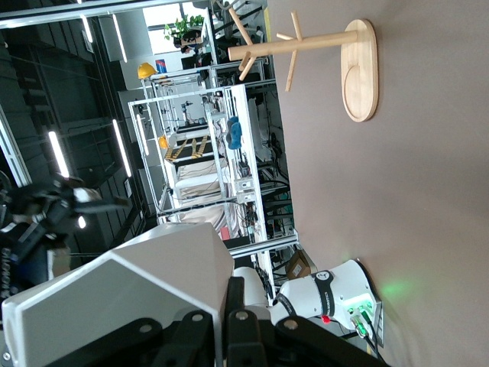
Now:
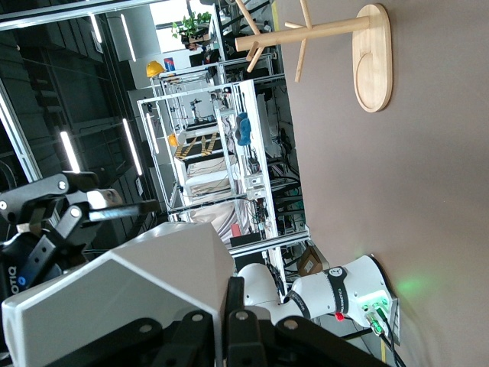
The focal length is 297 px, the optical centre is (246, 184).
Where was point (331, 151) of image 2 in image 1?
[320, 157]
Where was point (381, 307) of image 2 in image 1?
[366, 310]
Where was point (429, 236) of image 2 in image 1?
[411, 242]
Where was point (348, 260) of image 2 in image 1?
[335, 264]
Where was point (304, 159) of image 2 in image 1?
[294, 164]
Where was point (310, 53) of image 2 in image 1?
[301, 62]
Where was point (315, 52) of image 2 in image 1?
[305, 61]
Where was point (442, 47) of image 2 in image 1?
[423, 63]
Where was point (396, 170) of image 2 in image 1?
[381, 177]
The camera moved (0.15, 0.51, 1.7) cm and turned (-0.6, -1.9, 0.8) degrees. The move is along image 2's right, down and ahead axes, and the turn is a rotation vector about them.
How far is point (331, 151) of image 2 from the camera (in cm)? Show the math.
In image 1: (320, 157)
Lens distortion: small
With the camera's turn undone = (320, 157) rotated by (0.6, 1.9, -0.8) degrees = (330, 152)
Shift in x = 330 − 331 = -1 px, too small to triangulate
Depth ≈ 102.0 cm
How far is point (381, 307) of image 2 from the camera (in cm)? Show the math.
In image 1: (366, 310)
Lens distortion: small
With the camera's turn undone = (366, 310) rotated by (0.6, 1.9, -0.8) degrees = (379, 306)
Shift in x = 379 − 381 = -2 px, too small to triangulate
Depth ≈ 80.1 cm
